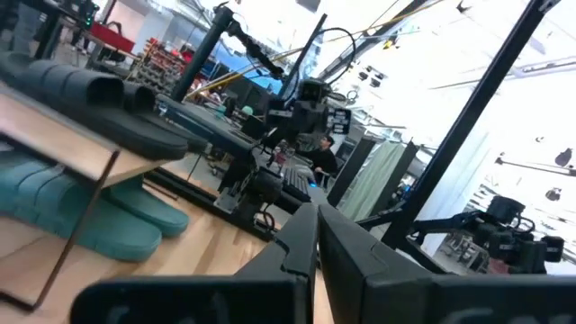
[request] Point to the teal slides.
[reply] column 121, row 232
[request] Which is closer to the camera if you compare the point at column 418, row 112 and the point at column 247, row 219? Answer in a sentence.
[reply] The point at column 247, row 219 is nearer the lens.
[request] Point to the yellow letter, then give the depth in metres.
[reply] I can't see the yellow letter here.
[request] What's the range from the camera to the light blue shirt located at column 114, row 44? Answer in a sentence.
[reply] There isn't a light blue shirt in this view.
